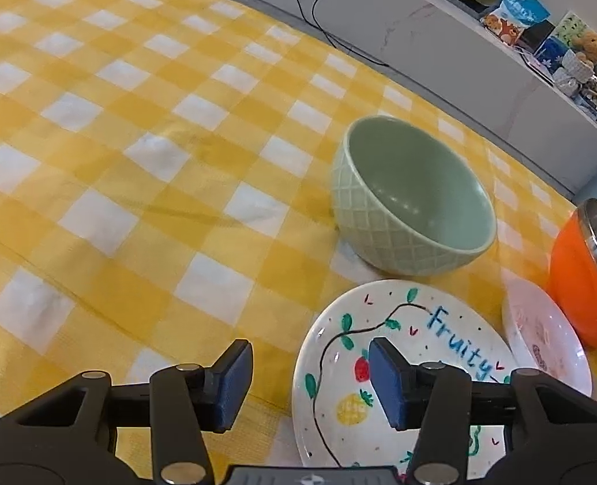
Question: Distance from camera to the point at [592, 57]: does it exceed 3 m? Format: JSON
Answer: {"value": false}

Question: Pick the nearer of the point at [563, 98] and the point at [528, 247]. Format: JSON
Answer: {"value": "point at [528, 247]"}

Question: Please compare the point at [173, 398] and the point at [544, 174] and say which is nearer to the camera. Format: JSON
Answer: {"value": "point at [173, 398]"}

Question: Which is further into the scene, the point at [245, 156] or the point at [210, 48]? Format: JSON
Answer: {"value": "point at [210, 48]"}

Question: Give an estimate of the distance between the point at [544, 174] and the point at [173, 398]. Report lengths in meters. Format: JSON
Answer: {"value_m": 1.774}

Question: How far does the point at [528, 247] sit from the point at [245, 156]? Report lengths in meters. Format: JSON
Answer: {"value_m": 0.239}

